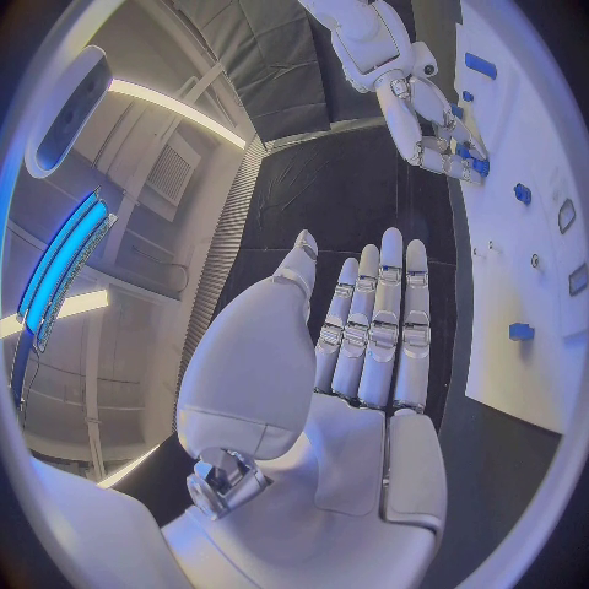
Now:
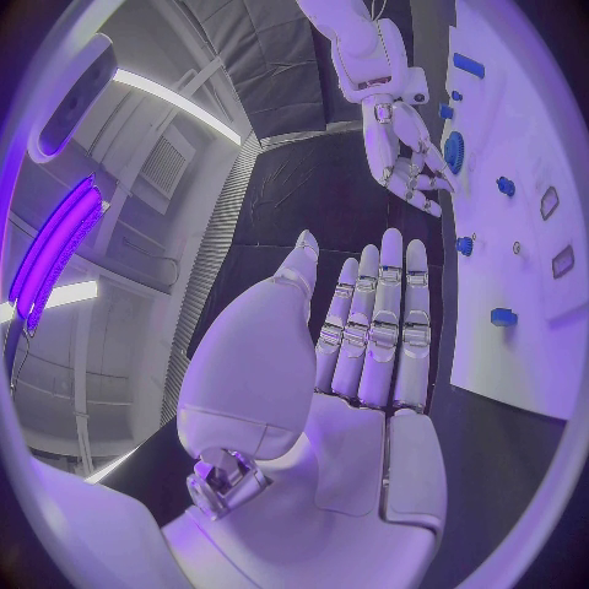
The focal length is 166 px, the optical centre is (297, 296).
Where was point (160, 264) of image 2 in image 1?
[169, 270]
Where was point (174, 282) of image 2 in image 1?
[184, 288]
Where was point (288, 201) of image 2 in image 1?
[295, 204]
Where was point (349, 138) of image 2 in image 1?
[352, 136]
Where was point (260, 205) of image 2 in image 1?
[267, 209]
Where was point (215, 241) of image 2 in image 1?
[223, 246]
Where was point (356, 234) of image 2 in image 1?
[364, 235]
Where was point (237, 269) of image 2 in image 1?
[246, 273]
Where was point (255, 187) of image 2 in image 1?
[261, 190]
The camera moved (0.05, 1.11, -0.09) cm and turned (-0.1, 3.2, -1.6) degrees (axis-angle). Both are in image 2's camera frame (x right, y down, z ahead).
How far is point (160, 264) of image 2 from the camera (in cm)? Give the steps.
Match in image 1: (169, 270)
Lens distortion: too large to triangulate
Estimated depth ≈ 161.9 cm
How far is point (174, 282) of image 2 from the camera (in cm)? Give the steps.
Match in image 1: (184, 288)
Lens distortion: too large to triangulate
Estimated depth ≈ 141.9 cm
